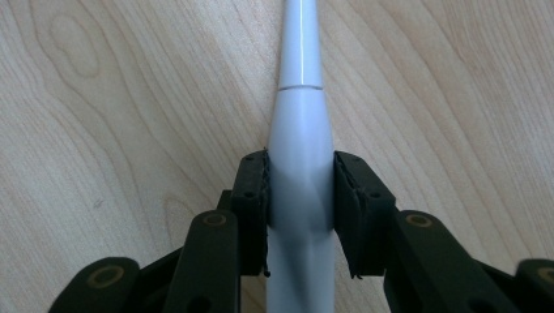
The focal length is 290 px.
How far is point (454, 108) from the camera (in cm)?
11.8
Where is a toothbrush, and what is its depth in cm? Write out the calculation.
Position in the image: (301, 254)
Edges: (269, 156), (332, 156)
Apparent size = 332 − 269 = 63 px
Actual size ≈ 2.0 cm
Distance from the camera = focal length × actual size / apparent size = 290 × 2.0 / 63 = 9.2 cm
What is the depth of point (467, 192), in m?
0.12
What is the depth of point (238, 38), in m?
0.11
